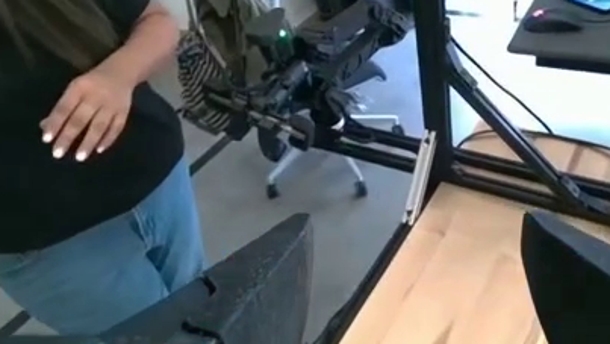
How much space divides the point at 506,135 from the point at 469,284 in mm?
222

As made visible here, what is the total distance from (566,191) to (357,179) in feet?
4.647

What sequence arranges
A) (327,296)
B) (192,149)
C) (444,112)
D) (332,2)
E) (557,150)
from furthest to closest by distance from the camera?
(332,2) > (192,149) > (327,296) > (557,150) > (444,112)

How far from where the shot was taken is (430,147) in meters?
0.779

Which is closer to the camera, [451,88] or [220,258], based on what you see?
[451,88]

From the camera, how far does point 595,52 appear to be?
0.913 meters

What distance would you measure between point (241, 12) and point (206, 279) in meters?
1.640

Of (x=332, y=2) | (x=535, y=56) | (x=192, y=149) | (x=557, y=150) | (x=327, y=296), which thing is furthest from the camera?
(x=332, y=2)

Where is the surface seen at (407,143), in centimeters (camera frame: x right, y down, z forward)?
(19.4, -5.4, 90.0)

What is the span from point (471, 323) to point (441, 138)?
0.293m

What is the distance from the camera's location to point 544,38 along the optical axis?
1.001m

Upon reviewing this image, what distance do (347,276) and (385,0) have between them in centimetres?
207.7

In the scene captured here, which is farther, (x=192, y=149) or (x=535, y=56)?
(x=192, y=149)

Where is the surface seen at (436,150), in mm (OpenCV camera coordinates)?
(220, -35, 794)

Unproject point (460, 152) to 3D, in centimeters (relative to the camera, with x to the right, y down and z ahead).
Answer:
(28.0, -3.5, 85.0)

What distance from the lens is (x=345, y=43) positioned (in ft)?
3.038

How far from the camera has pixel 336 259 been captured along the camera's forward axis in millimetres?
1826

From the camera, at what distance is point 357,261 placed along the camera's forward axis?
5.904ft

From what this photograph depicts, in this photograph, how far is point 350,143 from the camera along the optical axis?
96.6 cm

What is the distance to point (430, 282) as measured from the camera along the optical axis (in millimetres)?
686

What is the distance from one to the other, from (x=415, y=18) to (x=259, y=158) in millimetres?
1834

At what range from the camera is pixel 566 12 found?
1.028 m

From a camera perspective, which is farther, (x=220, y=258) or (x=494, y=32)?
(x=494, y=32)
